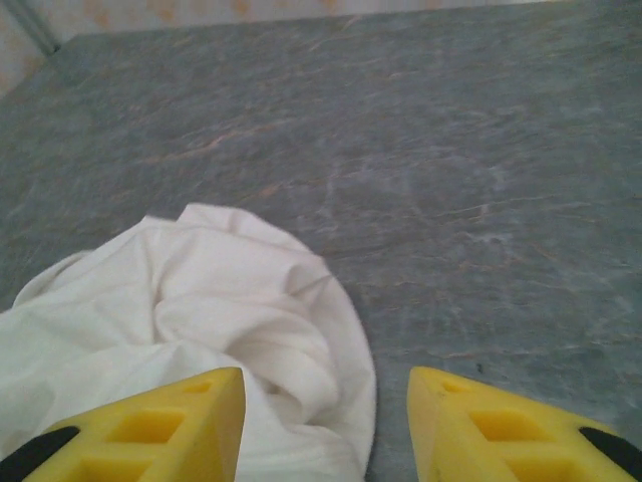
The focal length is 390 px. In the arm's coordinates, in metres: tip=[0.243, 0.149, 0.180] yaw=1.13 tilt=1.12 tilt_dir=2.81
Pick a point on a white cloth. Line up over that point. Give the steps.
White cloth: at (213, 288)
Spot straight below the gripper: (390, 472)
Gap right in the picture ~ -0.091 m
Gap up in the picture ~ 0.092 m
Picture right, in the arm's axes = (cos(yaw), sin(yaw)) = (cos(1.13), sin(1.13)) = (0.427, 0.904)
Picture up, in the arm's axes = (-sin(yaw), cos(yaw)) = (-0.904, 0.427)
Move = gap right * picture right + gap up * picture up = -0.091 * (0.427, 0.904) + 0.092 * (-0.904, 0.427) = (-0.122, -0.043) m
New position = tip + move = (0.243, 0.149) + (-0.122, -0.043) = (0.121, 0.106) m
Length of the move = sqrt((-0.122)**2 + (-0.043)**2) = 0.129 m
Lined up to begin with (within 0.02 m)? 0.129 >= 0.02, so no
